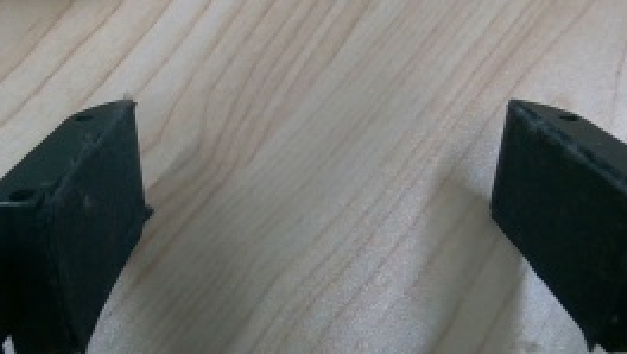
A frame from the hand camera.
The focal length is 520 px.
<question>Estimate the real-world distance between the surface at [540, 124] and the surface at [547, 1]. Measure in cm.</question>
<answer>6.5cm.</answer>
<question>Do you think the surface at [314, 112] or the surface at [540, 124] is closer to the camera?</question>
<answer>The surface at [540, 124].</answer>
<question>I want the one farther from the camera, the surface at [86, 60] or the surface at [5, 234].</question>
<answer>The surface at [86, 60].</answer>
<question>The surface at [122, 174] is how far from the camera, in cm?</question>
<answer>8.5cm.</answer>
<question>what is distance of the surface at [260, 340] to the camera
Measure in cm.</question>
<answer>9.6cm.</answer>
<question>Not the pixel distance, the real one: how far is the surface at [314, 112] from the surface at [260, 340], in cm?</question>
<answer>4.9cm.</answer>
